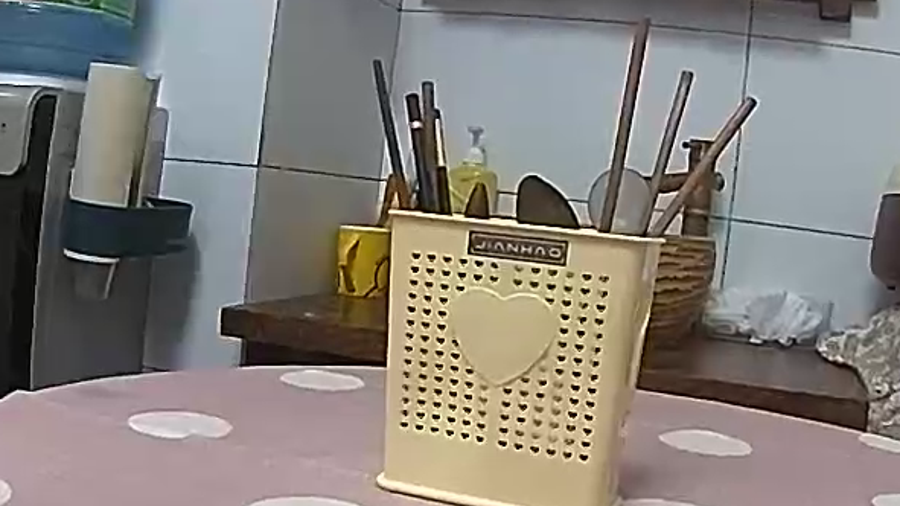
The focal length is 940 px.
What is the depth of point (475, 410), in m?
0.50
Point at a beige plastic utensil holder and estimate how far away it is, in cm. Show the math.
Pixel: (517, 331)
Endpoints: (389, 353), (632, 385)
Size in pixels = √((632 - 389)² + (385 - 353)²) = 245 px
True size ≈ 13.2 cm
Distance = focal length × true size / size in pixels = 940 × 13.2 / 245 = 50.6 cm
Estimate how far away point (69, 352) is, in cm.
108.9
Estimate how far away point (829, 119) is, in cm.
140.3
